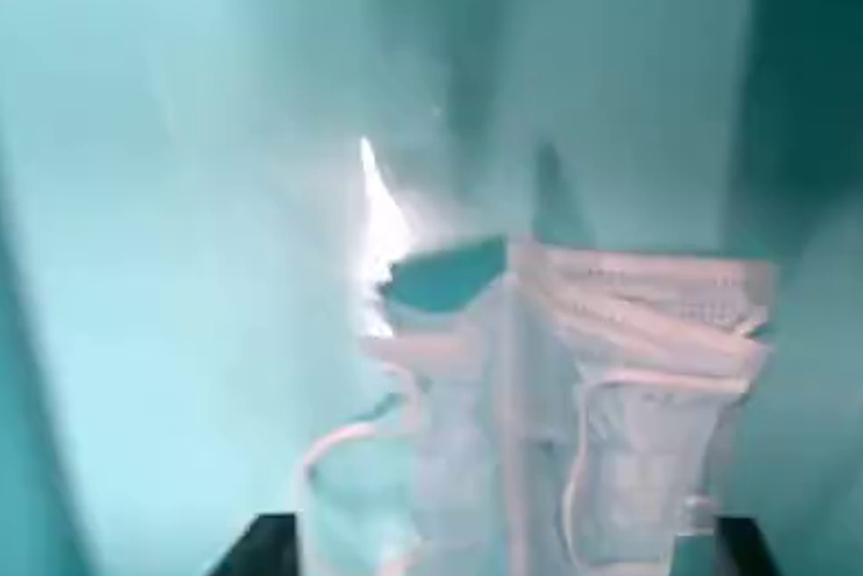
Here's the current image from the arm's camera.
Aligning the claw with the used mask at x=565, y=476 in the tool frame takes 9 millimetres right and 23 millimetres down.
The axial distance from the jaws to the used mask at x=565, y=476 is 92 millimetres.
